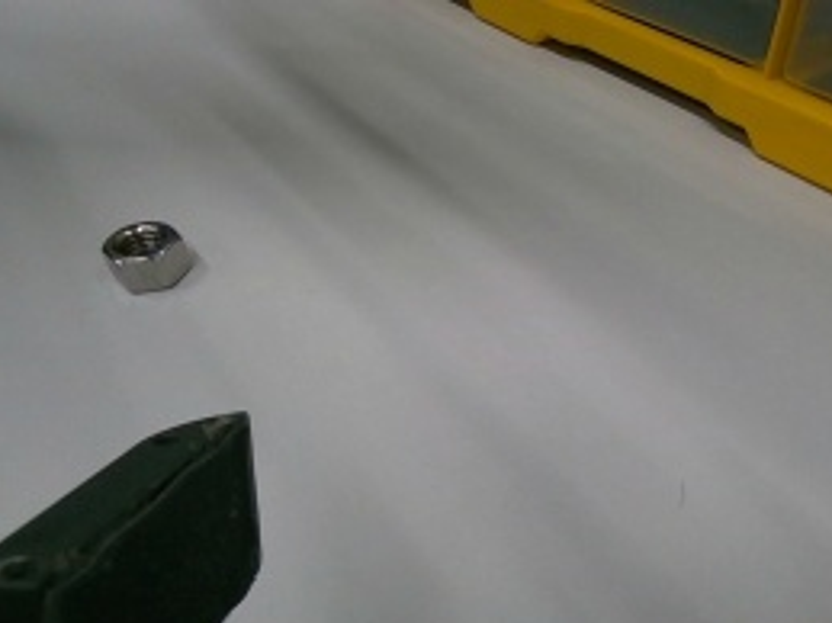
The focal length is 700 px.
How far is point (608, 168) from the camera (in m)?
0.270
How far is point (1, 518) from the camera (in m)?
0.161
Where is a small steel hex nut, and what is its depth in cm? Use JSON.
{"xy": [149, 255], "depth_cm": 21.0}
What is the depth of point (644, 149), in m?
0.281
